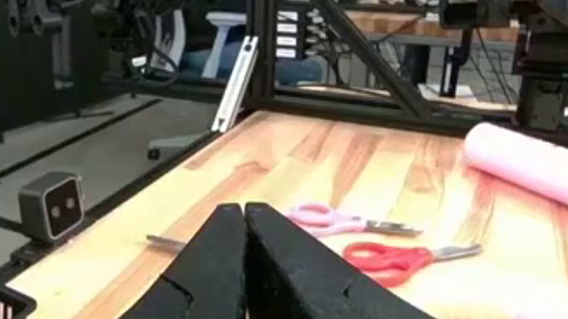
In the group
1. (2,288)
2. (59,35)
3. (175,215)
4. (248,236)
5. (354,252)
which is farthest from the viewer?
(59,35)

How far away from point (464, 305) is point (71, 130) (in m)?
3.037

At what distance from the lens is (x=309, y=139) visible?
0.716 meters

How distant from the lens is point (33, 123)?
3060 millimetres

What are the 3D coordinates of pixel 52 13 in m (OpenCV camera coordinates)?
(-0.306, -0.194, 0.708)

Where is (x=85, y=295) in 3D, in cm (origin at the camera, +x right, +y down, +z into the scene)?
(-14.2, 9.8, 39.2)

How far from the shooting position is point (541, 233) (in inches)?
20.44

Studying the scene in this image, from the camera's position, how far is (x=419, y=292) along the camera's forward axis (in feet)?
1.399

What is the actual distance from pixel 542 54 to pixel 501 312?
0.374 m

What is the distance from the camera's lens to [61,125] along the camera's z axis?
3204 millimetres

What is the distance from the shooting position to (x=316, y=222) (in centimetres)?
50.9

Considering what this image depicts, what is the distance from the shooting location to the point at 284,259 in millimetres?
85

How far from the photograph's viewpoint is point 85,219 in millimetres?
490

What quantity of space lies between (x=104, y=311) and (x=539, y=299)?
30.2 centimetres

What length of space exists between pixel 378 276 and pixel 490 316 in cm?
7.7

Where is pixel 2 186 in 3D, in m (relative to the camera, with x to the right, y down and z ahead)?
(-1.279, 0.125, 2.421)

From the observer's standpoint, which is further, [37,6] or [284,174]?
[37,6]

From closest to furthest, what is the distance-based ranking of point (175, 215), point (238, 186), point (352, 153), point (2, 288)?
1. point (2, 288)
2. point (175, 215)
3. point (238, 186)
4. point (352, 153)

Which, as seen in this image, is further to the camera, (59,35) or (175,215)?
(59,35)

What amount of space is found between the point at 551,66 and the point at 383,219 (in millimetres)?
313

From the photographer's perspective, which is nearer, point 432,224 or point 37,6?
point 432,224

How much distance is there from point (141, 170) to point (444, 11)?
2265 mm

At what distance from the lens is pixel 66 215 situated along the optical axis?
44.7 cm
